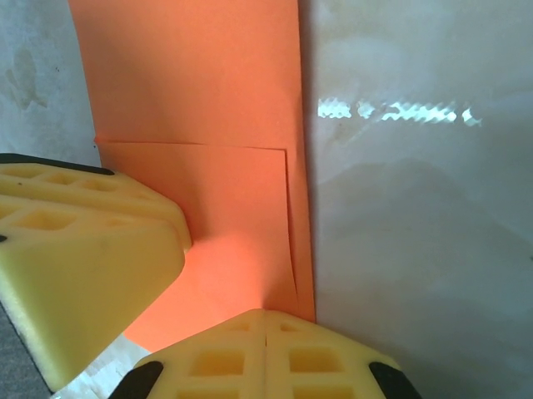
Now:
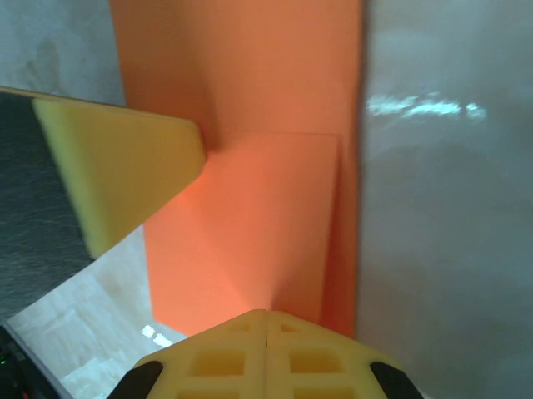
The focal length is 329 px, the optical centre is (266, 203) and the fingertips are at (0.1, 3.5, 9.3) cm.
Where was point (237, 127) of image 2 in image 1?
[190, 140]
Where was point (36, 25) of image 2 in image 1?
[13, 32]
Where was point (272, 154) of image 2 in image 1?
[225, 167]
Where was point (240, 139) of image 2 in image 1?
[195, 151]
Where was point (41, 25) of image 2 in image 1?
[18, 32]
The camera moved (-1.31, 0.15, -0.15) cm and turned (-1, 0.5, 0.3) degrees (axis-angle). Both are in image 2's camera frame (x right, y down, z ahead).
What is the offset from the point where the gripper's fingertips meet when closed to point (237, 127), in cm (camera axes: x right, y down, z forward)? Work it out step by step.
In image 1: (190, 140)
Lens distortion: small
Corrected for the turn = (190, 140) rotated by (1, -0.5, -0.3) degrees = (186, 134)
Parallax in x = 186 - 237 = -51 px
Pixels from centre = 186 - 266 = -80 px
Depth = (focal length * move right - pixels from centre * move ahead) / parallax = (329 * (-1.31) - (-80) * (-0.15)) / (-51) = (-430.99 - 12) / (-51) = -442.99 / (-51) = 8.7 cm
Right of the camera = (x - centre x) * depth / focal length = (237 - 266) * 8.7 / 329 = -0.8 cm
Down from the camera = (y - centre y) * depth / focal length = (127 - 203) * 8.7 / 329 = -2.0 cm
From the fingertips = (right, down, depth) - fingertips = (-0.8, -2.0, 8.7) - (0.1, 3.5, 9.3) = (-0.9, -5.5, -0.6) cm
Between the fingers? no
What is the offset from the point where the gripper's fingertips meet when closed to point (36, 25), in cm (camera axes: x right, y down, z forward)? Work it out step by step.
In image 1: (13, 32)
Lens distortion: small
Corrected for the turn = (13, 32) rotated by (1, -0.5, -0.3) degrees = (5, 25)
Parallax in x = 5 - 36 = -31 px
Pixels from centre = 5 - 266 = -261 px
Depth = (focal length * move right - pixels from centre * move ahead) / parallax = (329 * (-1.31) - (-261) * (-0.15)) / (-31) = (-430.99 - 39.15) / (-31) = -470.14 / (-31) = 15.2 cm
Right of the camera ≈ -10.8 cm
Down from the camera ≈ -8.3 cm
From the fingertips = (right, down, depth) - fingertips = (-10.8, -8.3, 15.2) - (0.1, 3.5, 9.3) = (-10.9, -11.8, 5.9) cm
Between the fingers? no
